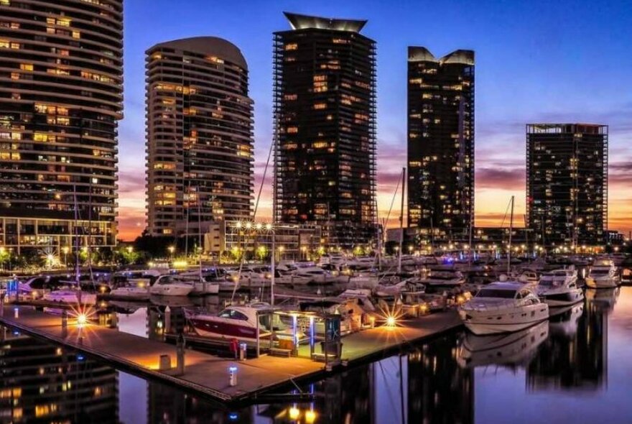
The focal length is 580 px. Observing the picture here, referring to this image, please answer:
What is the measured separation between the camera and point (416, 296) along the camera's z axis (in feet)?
140

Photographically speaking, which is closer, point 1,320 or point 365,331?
point 365,331

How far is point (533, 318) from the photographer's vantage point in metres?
36.1

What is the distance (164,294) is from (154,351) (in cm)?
3372

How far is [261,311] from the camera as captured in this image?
85.5 ft

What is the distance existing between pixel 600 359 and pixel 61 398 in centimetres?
2488

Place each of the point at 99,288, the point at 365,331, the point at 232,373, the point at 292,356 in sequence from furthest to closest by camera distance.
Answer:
1. the point at 99,288
2. the point at 365,331
3. the point at 292,356
4. the point at 232,373

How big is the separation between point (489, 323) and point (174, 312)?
25.2 meters

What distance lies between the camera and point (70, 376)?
23094 millimetres

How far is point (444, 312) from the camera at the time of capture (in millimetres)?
38719

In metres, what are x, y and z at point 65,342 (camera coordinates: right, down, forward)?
(-11.99, 6.25, 27.98)

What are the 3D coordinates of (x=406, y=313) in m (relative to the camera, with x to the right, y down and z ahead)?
(5.81, 6.49, 37.31)

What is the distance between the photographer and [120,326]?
129ft

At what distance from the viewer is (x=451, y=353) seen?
2830cm

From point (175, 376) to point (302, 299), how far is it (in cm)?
1764

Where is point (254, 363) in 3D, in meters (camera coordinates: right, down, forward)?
(-2.38, 5.89, 22.62)

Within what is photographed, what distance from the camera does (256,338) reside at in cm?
2614

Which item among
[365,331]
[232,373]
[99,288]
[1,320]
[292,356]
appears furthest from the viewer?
[99,288]

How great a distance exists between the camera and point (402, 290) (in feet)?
183

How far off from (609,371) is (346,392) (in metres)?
13.5

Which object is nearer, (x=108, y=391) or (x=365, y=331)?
(x=108, y=391)

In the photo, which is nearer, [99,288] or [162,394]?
[162,394]

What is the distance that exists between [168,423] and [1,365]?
38.7 ft
